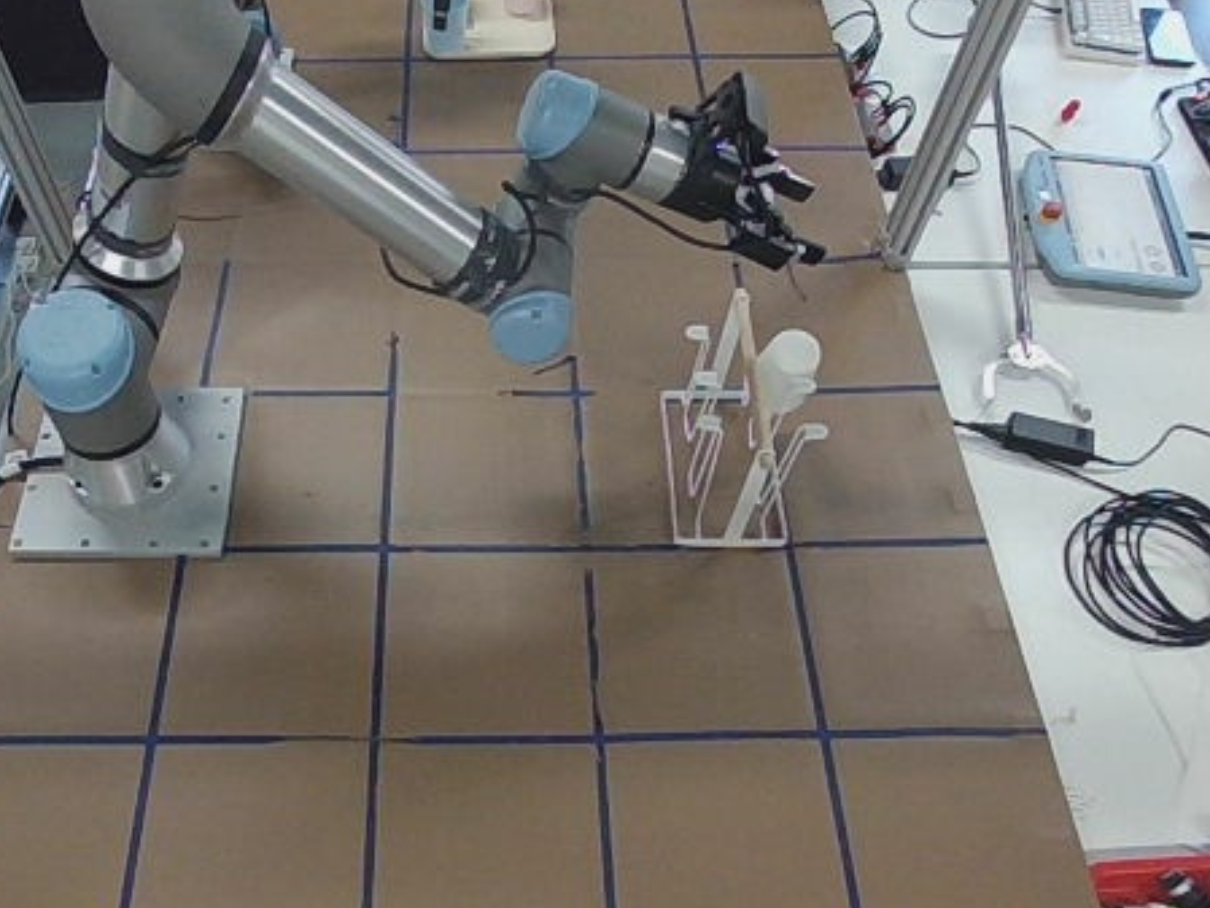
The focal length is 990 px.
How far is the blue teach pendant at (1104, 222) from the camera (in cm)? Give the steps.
Opposite edges: (1024, 214), (1184, 230)
Real size ~ 23.8 cm
Size in the image = sqrt((1184 - 1024)**2 + (230 - 214)**2) = 161 px
Distance from the camera = focal length * real size / size in the image = 990 * 23.8 / 161 = 146.3 cm
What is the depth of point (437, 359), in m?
1.336
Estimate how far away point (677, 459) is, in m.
1.235
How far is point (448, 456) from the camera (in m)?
1.249
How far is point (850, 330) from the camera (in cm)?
134.6
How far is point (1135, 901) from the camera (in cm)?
103.3
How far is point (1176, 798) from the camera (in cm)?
109.5
